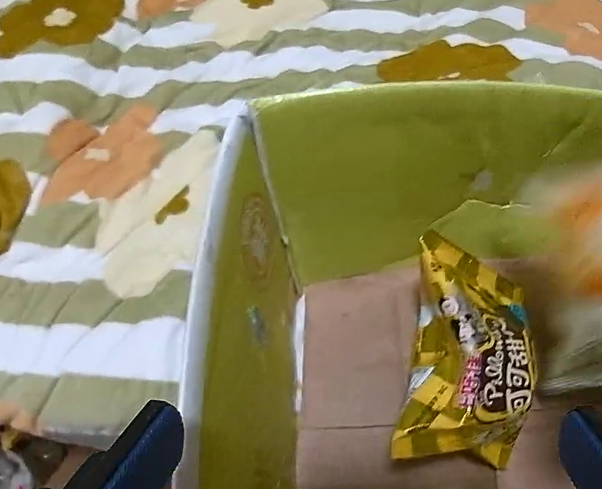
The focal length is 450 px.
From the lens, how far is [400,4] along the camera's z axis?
2.608ft

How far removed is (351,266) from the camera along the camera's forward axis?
269 millimetres

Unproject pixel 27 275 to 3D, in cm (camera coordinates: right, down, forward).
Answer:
(-38.7, 3.5, 54.7)

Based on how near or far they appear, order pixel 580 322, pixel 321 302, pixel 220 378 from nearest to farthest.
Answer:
pixel 220 378
pixel 580 322
pixel 321 302

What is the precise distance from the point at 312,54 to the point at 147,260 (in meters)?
0.44

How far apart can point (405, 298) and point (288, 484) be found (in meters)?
0.13

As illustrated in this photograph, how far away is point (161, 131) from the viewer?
2.173ft

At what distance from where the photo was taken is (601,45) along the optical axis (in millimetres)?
669

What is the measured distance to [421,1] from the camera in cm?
78.8

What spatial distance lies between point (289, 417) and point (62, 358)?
0.38 meters

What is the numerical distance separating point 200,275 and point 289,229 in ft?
0.33

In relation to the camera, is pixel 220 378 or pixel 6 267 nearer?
pixel 220 378

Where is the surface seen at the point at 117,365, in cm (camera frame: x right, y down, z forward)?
(-20.7, 12.7, 45.6)

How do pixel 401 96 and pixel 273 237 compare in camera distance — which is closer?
pixel 401 96

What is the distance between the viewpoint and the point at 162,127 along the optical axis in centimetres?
66.7

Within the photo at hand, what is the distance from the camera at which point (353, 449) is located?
22.0 centimetres

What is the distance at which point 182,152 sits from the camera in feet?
2.06

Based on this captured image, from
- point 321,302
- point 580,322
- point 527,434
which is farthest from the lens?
point 321,302

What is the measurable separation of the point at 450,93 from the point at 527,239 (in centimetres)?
11.0

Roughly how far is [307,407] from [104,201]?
482mm

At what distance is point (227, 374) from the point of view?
0.502 feet

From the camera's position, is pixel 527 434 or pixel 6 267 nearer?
pixel 527 434

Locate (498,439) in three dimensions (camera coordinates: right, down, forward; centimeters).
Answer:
(9.7, 9.8, 19.4)
